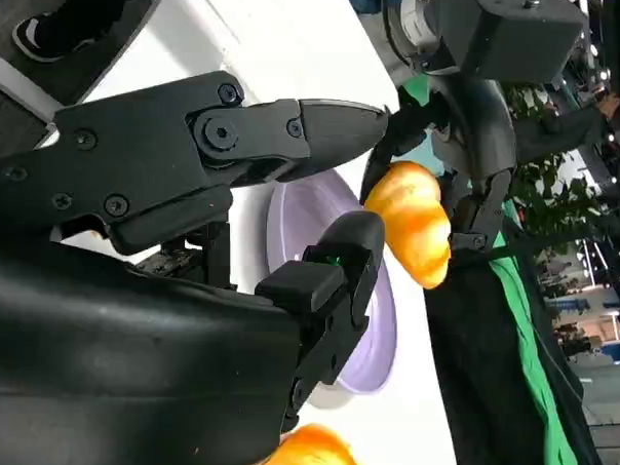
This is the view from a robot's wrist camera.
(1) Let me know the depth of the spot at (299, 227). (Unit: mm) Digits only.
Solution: 341
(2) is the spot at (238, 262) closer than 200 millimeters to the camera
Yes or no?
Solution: No
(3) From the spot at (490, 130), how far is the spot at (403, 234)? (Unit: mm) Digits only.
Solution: 79
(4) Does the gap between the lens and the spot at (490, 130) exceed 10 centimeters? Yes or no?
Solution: Yes
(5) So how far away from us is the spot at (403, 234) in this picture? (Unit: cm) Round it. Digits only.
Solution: 23
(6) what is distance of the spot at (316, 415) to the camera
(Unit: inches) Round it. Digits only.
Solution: 12
